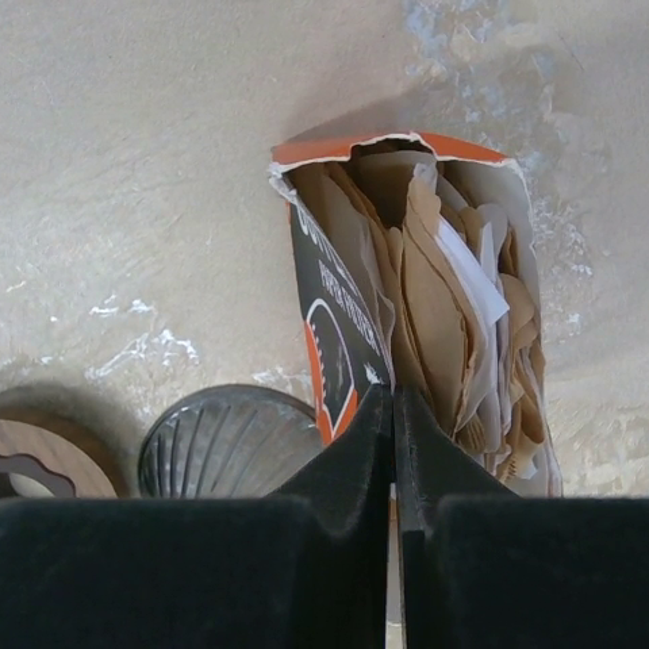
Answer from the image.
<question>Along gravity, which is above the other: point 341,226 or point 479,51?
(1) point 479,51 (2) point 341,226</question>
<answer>(2) point 341,226</answer>
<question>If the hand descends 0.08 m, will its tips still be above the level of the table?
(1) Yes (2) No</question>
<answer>(1) Yes</answer>
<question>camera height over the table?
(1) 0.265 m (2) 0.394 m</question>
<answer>(1) 0.265 m</answer>
